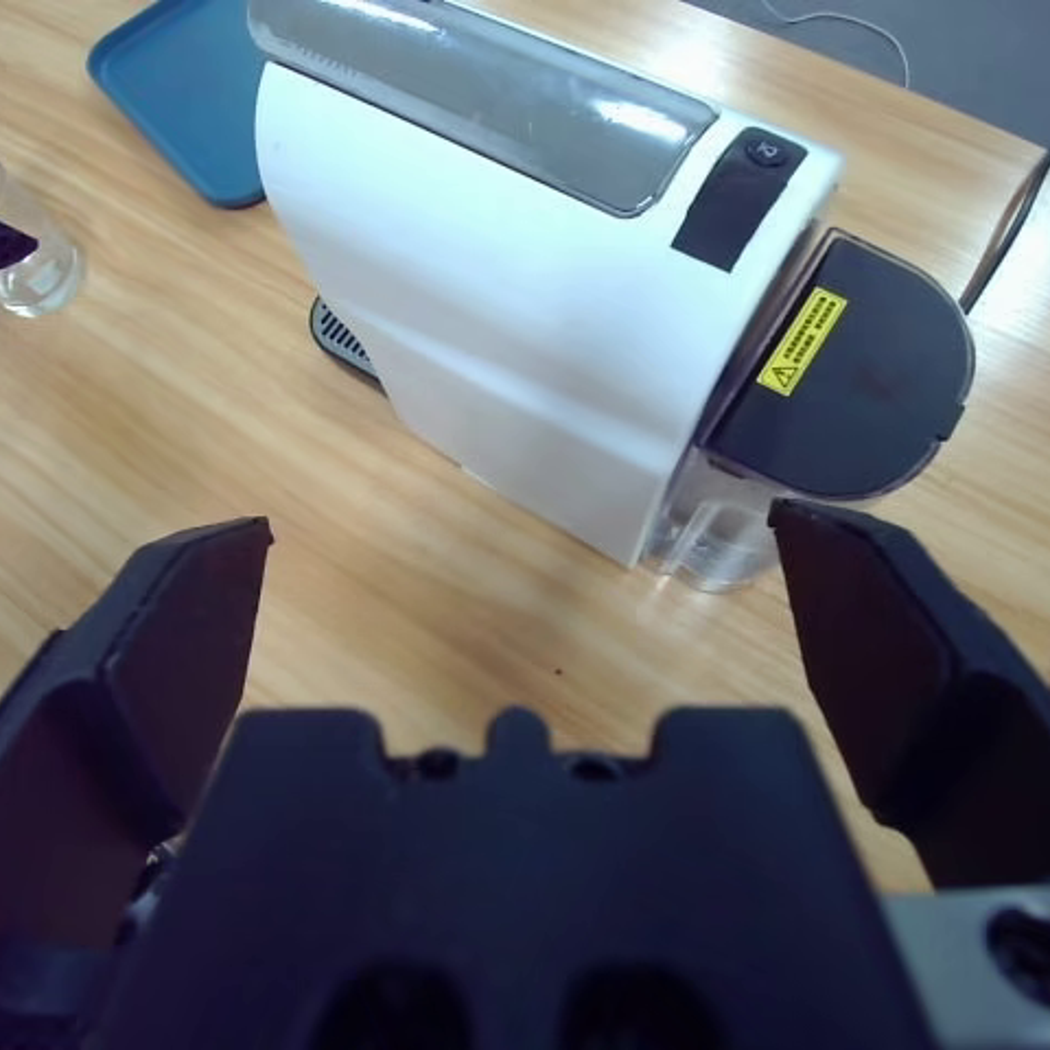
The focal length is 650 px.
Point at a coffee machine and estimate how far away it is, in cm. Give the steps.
Position in the image: (497, 283)
Edges: (259, 163), (940, 445)
Size in pixels = sqrt((940 - 259)^2 + (445 - 163)^2) = 737 px
True size ≈ 26.3 cm
Distance from the camera = focal length * true size / size in pixels = 650 * 26.3 / 737 = 23.2 cm
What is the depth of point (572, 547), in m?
0.391
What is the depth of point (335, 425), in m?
0.425
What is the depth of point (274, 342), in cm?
44.6
